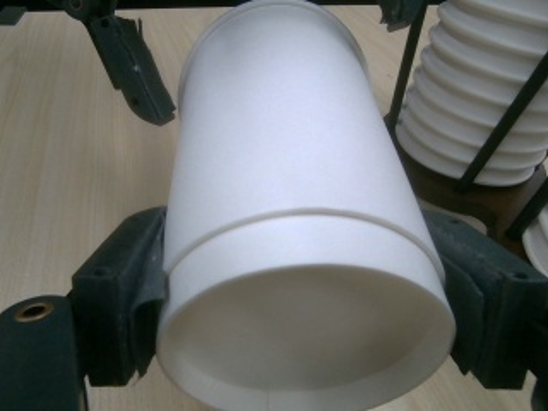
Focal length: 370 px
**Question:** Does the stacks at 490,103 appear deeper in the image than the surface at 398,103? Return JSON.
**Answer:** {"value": false}

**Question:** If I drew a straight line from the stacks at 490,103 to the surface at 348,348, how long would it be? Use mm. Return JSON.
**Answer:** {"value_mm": 167}

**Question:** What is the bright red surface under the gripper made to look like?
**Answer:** The surface isn't bright red; it is a pale tan with a wood-like grain.

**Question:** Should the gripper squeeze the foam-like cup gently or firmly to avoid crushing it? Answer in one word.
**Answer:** Gently

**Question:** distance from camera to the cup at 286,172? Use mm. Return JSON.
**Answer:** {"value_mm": 65}

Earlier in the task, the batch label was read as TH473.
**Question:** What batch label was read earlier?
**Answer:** The batch label read earlier was TH473.

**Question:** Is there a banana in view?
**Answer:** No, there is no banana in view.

